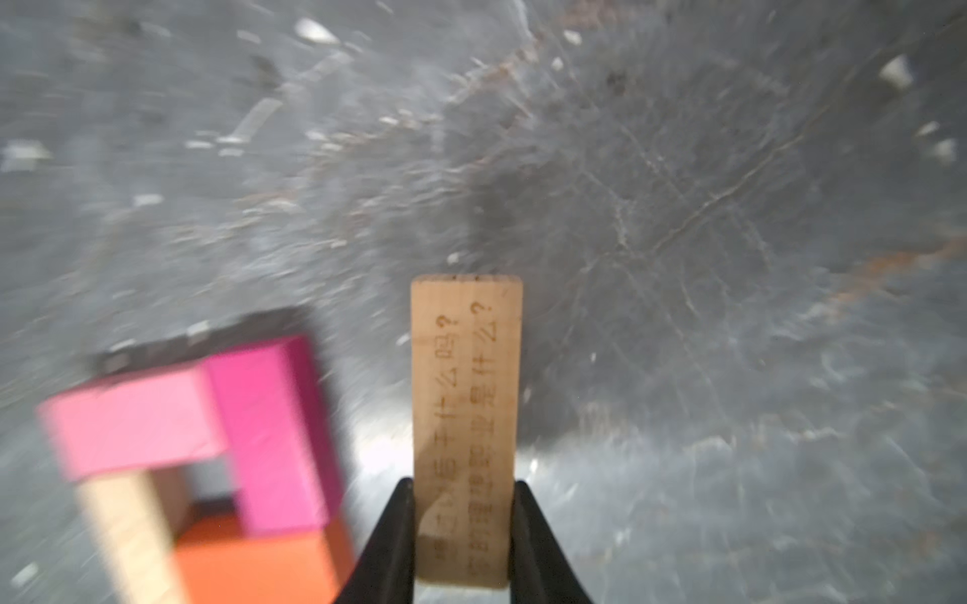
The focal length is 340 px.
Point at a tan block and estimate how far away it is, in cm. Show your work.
Pixel: (466, 408)
Endpoints: (413, 432), (516, 432)
Size in the image = 516 - 413 = 103 px
Physical size ≈ 2.4 cm
Depth = focal length · physical size / size in the image = 340 · 2.4 / 103 = 7.9 cm
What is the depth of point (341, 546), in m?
0.12
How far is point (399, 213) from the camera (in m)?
0.11
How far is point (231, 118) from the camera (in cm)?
10.8
